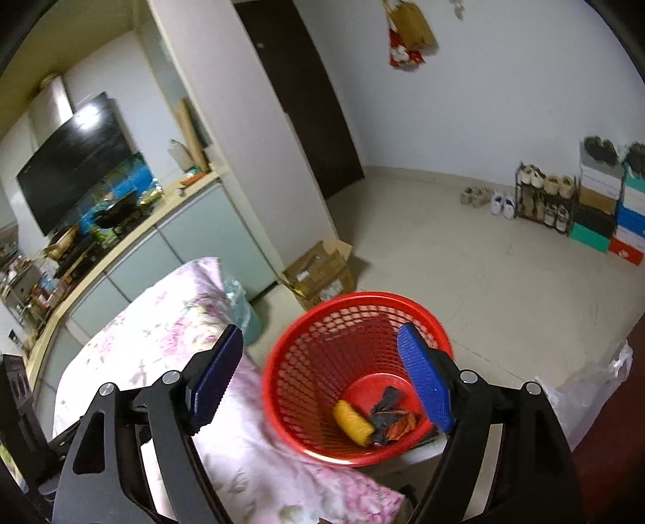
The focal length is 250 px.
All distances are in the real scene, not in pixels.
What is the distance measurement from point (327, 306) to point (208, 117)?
2.769 feet

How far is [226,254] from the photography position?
124.5 centimetres

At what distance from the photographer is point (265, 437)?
19.9 cm

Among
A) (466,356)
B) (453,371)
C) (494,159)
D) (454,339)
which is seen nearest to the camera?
(453,371)

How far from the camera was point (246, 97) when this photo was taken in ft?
2.552

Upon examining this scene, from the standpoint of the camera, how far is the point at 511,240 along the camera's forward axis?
1062 millimetres

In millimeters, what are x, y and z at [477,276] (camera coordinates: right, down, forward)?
(745, 56, 1005)

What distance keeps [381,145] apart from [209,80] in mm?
1693

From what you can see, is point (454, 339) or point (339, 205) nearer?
point (454, 339)

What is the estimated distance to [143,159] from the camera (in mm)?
1208

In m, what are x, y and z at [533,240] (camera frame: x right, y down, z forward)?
(1.175, -0.137, 0.990)

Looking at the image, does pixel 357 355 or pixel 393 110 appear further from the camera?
pixel 393 110

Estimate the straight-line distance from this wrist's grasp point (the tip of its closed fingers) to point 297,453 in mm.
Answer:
166

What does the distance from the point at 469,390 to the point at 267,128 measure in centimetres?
104.1

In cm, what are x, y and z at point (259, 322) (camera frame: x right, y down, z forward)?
(-31.7, 30.0, 124.4)

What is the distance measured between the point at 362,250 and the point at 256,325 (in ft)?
2.449

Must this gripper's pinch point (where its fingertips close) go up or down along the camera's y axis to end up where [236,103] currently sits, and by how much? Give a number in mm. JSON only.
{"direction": "up", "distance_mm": 656}

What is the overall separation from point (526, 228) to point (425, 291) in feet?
2.592

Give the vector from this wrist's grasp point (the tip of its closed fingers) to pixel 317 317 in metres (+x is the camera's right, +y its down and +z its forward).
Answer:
(-0.005, 0.032, 0.188)

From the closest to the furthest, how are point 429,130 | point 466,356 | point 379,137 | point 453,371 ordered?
1. point 453,371
2. point 466,356
3. point 429,130
4. point 379,137

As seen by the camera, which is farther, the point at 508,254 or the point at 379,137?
the point at 379,137

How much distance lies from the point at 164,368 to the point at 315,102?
7.197 ft

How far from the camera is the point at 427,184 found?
5.951 feet

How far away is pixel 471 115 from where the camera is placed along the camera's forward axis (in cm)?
118.0

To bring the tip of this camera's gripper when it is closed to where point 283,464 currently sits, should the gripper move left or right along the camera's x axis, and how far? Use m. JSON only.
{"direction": "left", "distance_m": 0.035}

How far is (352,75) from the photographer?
5.307 feet

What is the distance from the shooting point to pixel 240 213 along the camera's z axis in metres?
1.169
